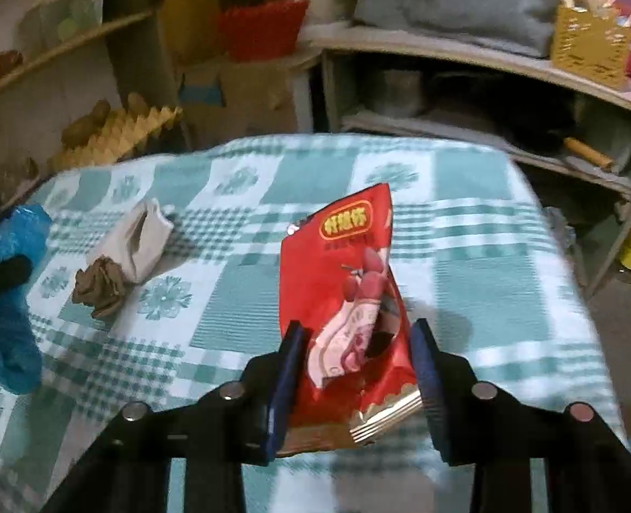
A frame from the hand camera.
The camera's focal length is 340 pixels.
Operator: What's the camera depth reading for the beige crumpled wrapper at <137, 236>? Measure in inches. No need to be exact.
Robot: 11 in or so.
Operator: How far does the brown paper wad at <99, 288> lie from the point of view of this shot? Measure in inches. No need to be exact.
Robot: Looks like 9 in.
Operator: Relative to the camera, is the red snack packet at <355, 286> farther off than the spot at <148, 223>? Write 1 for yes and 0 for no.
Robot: 0
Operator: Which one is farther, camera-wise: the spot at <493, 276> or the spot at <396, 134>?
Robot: I think the spot at <396, 134>.
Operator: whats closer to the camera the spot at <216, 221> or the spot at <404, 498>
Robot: The spot at <404, 498>, by the look of it.
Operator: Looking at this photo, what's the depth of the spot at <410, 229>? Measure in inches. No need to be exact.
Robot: Approximately 10 in.
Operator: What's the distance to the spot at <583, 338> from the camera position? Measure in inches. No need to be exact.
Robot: 6 in, roughly.
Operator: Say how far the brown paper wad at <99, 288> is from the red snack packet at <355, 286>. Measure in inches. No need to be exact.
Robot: They're about 9 in apart.
